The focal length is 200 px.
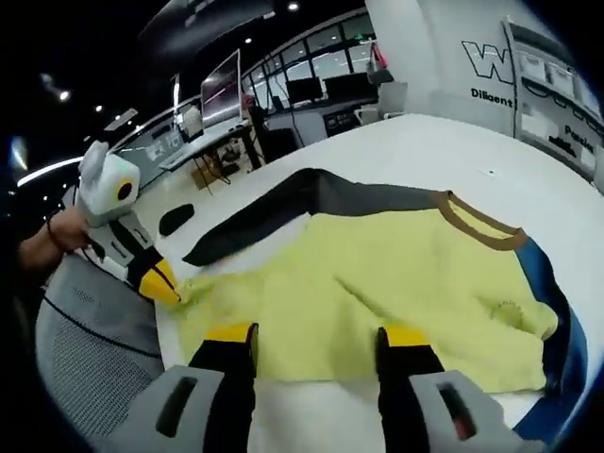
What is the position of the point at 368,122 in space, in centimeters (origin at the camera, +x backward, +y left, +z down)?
(-189.2, -61.0, -126.4)

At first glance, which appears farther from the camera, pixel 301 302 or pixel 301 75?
pixel 301 75

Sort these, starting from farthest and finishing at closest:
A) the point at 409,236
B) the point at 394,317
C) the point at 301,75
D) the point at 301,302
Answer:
the point at 301,75, the point at 409,236, the point at 301,302, the point at 394,317

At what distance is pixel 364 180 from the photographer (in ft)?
1.038

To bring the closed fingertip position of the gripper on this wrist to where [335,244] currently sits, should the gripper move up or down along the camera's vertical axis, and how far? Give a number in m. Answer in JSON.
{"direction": "up", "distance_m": 0.046}

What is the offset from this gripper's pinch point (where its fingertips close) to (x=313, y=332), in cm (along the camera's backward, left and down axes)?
(-1.3, 1.1, 1.9)

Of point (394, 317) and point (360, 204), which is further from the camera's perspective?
point (360, 204)

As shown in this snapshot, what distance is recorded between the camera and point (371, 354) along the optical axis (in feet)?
0.374

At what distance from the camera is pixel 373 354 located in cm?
11.4

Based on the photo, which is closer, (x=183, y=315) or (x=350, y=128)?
(x=183, y=315)

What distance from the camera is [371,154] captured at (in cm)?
40.6

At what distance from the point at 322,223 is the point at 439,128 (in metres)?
0.642

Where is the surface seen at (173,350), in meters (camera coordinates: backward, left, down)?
(-0.147, 0.150, 0.123)

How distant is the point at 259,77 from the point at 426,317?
622.8 cm

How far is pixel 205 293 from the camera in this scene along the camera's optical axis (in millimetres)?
197

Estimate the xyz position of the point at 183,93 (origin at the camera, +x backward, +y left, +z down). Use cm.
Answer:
(-353.6, 358.7, -392.9)

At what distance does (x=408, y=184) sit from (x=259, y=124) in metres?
3.509

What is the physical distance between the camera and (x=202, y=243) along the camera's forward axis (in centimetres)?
22.0

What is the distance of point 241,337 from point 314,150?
50.6 centimetres

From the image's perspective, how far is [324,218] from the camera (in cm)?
23.3

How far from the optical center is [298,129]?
2105 mm

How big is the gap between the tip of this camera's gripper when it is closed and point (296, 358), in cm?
4.3

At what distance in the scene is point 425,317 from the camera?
0.423 feet

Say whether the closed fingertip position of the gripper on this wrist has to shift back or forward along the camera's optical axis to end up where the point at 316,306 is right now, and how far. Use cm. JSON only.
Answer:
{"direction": "forward", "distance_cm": 3.0}

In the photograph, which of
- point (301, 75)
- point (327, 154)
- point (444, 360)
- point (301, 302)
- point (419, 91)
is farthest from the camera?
point (301, 75)

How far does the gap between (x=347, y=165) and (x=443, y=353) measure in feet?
1.173

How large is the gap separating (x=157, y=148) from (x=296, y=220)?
615.4 cm
